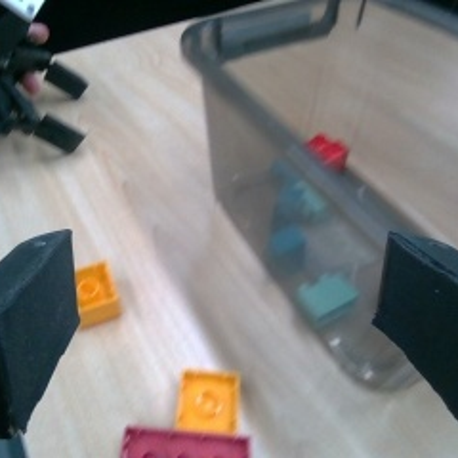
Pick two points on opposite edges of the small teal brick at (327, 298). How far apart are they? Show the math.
Real size ≈ 2.0 cm
Opposite edges: (315, 282), (339, 314)
Size in pixels = √((339 - 315)² + (314 - 282)²) = 40 px
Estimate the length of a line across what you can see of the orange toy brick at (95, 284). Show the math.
Real size ≈ 3.8 cm
Opposite edges: (93, 263), (101, 322)
Size in pixels = √((101 - 93)² + (322 - 263)²) = 60 px
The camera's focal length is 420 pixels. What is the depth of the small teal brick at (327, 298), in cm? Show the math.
Distance = focal length × real size / size in pixels = 420 × 2.0 / 40 = 21.0 cm
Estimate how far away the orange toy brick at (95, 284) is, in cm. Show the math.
Distance = focal length × real size / size in pixels = 420 × 3.8 / 60 = 26.6 cm
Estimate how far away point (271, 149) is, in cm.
18.4
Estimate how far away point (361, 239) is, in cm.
14.8
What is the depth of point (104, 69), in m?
0.482
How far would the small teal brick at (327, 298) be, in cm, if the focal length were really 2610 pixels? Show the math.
Distance = focal length × real size / size in pixels = 2610 × 2.0 / 40 = 130.5 cm
